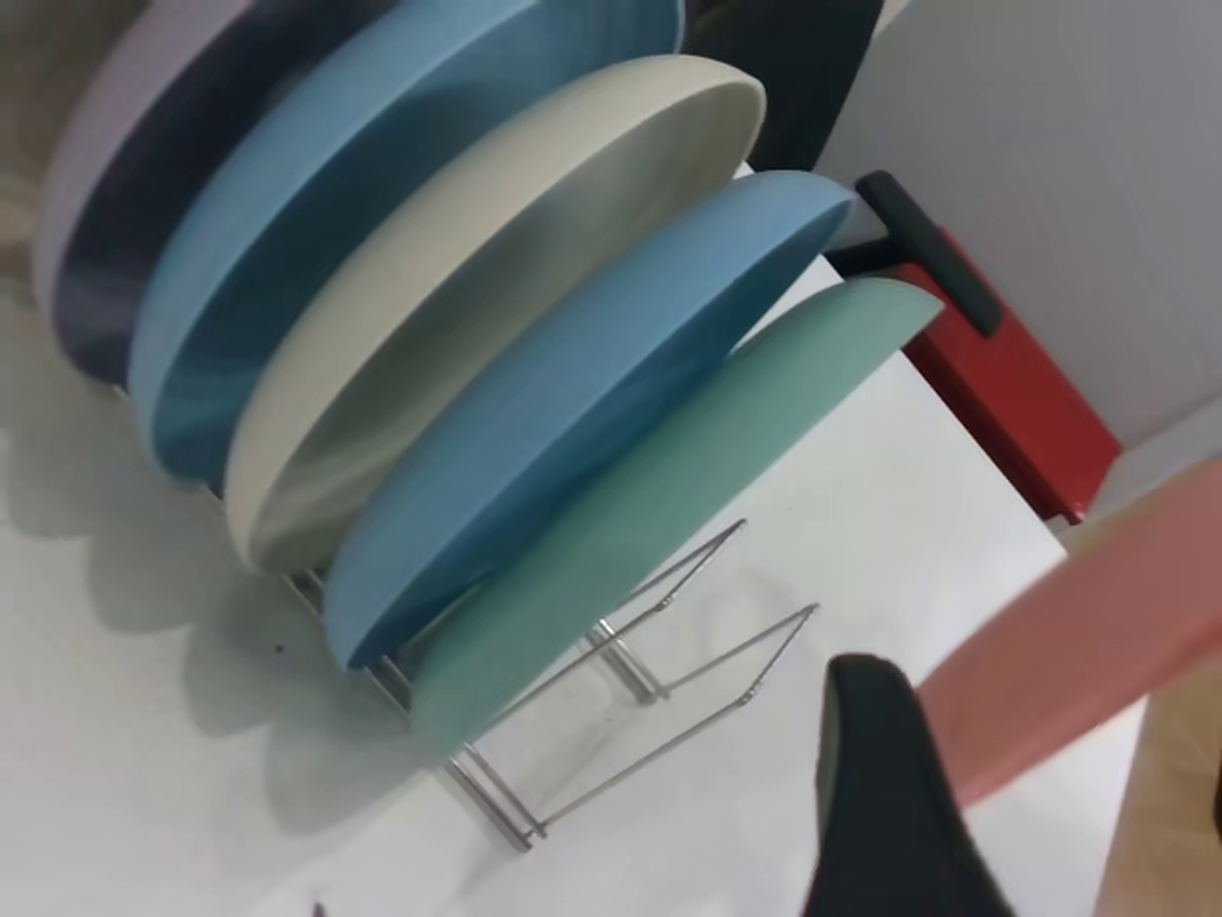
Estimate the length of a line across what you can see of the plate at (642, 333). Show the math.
Physical span ~ 17.7 cm
Edge pixels: (327, 622), (812, 176)
Span in the image = sqrt((812 - 327)**2 + (622 - 176)**2) = 659 px
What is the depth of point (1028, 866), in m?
0.59
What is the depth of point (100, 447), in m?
0.37
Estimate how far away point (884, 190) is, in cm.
142.0
